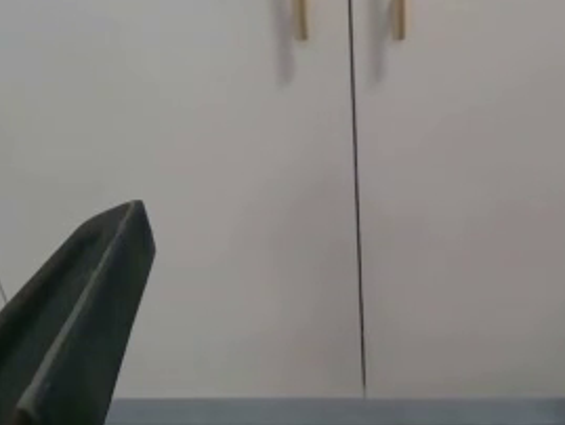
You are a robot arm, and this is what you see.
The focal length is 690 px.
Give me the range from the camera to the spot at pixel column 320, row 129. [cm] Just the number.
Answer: 62.6
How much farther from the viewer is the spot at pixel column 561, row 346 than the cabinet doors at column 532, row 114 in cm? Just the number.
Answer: 15.1
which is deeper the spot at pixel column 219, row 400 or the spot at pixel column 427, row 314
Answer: spot at pixel column 219, row 400
